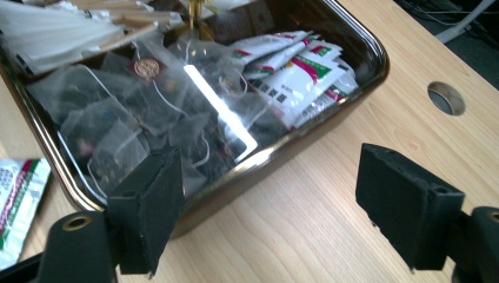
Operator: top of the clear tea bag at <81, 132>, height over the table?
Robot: Approximately 55 millimetres
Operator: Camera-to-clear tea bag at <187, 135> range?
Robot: Approximately 158 millimetres
